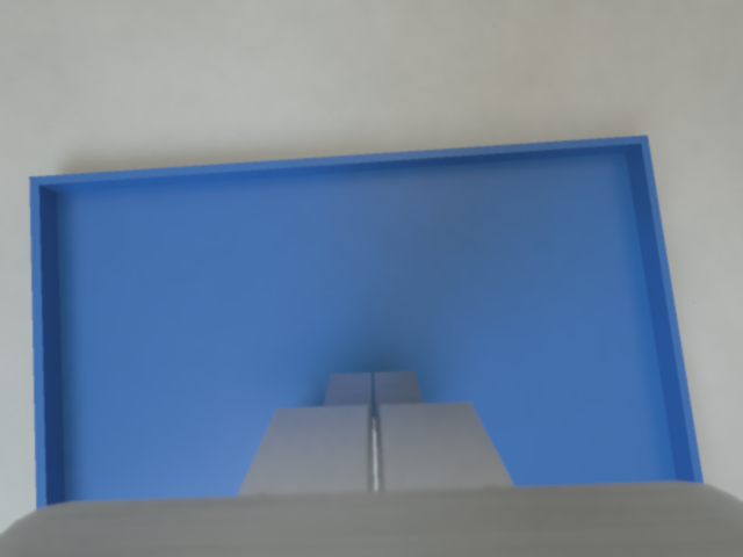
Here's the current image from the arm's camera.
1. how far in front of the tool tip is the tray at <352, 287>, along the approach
57 mm
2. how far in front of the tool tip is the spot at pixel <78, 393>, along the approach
40 mm
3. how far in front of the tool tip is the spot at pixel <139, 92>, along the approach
78 mm
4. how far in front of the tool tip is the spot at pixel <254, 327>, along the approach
51 mm
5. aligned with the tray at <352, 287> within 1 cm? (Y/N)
N
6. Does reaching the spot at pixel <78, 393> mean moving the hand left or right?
left
